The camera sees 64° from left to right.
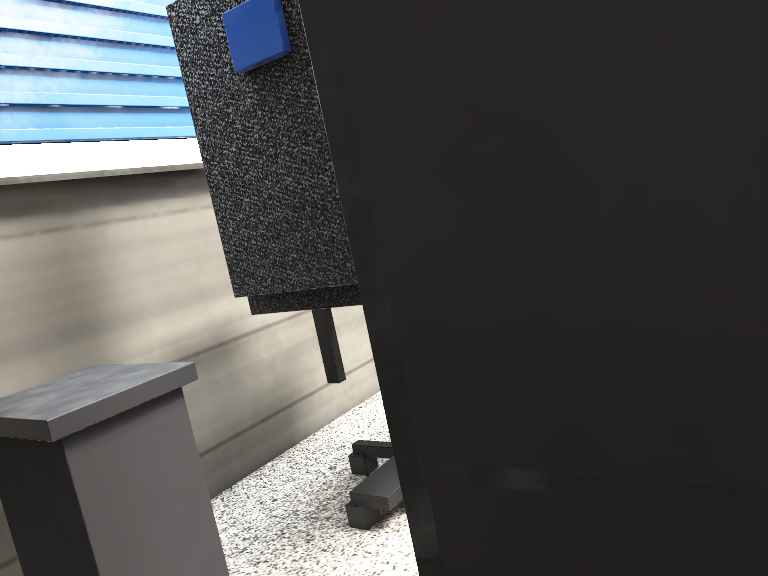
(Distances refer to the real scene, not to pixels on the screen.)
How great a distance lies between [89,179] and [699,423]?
1369 mm

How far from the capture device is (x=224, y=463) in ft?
5.245

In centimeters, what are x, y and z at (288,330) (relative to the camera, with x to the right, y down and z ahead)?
(-28.2, 12.5, 183.0)

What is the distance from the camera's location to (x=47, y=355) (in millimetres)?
1262

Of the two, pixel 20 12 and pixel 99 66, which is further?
pixel 99 66

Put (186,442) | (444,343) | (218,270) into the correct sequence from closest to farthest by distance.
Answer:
(444,343)
(186,442)
(218,270)

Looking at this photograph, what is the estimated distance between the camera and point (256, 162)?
1133mm

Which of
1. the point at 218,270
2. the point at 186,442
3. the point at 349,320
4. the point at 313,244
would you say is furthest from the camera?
the point at 349,320

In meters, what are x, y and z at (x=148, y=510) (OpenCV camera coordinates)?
(-0.351, 0.331, 0.923)

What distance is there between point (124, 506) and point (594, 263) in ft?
2.690

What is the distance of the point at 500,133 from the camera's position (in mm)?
327

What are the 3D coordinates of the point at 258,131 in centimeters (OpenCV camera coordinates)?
(-22.5, -28.1, 111.3)

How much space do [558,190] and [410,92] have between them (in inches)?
4.01

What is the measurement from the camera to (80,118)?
4.269 feet

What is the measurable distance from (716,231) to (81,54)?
1.385 meters

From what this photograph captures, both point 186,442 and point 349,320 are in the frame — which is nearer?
point 186,442

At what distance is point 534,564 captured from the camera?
0.375 m

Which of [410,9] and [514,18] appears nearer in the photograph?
[514,18]

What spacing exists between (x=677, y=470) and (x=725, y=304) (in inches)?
3.56

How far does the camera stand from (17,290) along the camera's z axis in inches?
48.28

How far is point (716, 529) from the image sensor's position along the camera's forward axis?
0.311 metres

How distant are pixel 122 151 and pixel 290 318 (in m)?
0.694

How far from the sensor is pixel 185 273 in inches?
61.13
